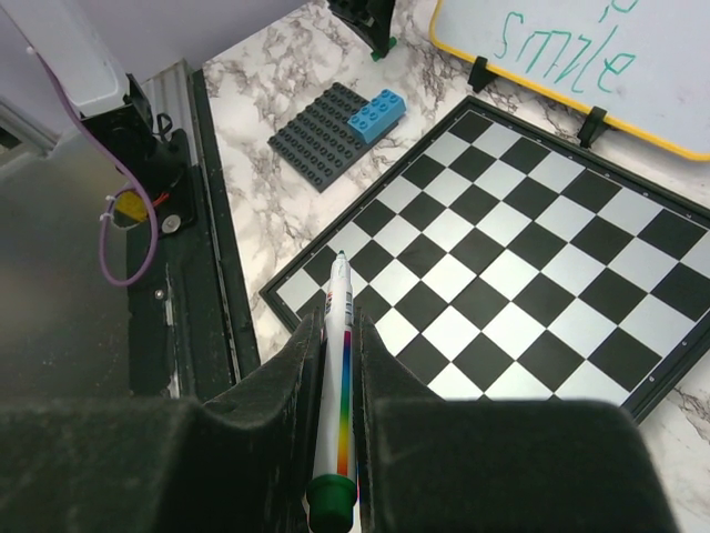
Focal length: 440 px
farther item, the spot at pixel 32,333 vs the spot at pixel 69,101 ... spot at pixel 32,333
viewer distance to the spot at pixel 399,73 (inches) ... 22.3
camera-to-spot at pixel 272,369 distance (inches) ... 3.9
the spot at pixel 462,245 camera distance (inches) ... 15.7
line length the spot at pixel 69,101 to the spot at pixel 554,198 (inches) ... 20.5
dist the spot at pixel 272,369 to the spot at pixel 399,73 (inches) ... 21.6
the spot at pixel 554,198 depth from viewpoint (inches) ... 15.4
